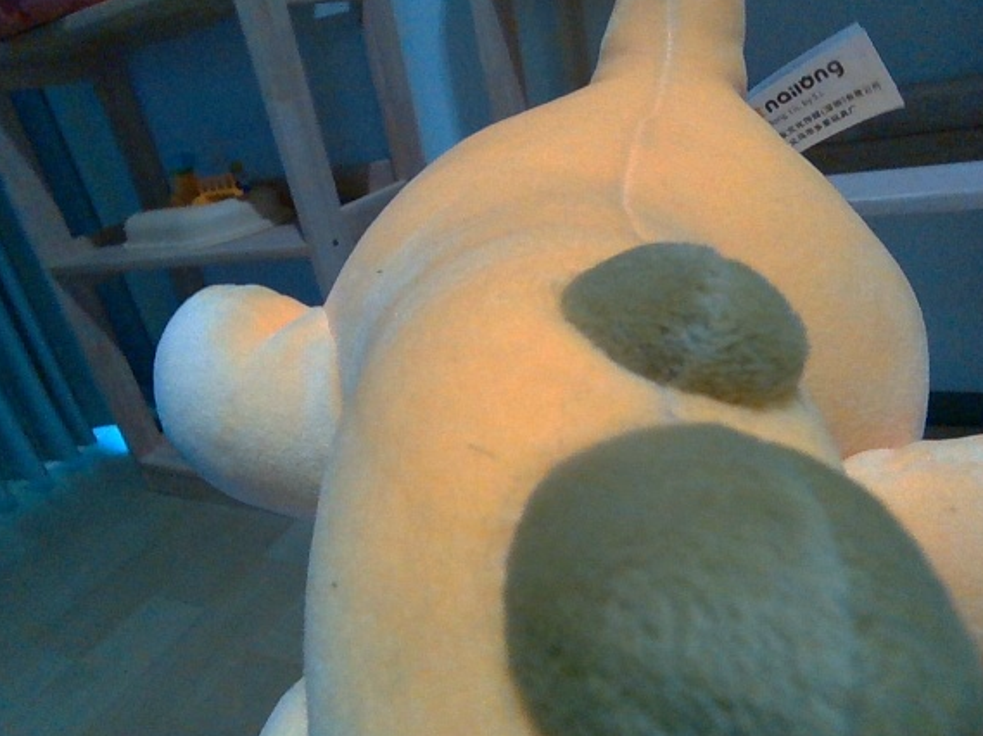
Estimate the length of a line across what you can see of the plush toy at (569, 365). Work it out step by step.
Physical size ≈ 13.9 cm
Edge pixels: (157, 368), (925, 364)
Apparent size = sqrt((925 - 157)^2 + (368 - 364)^2) = 768 px
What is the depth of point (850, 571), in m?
0.049
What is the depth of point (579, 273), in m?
0.076
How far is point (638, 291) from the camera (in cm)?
6.8
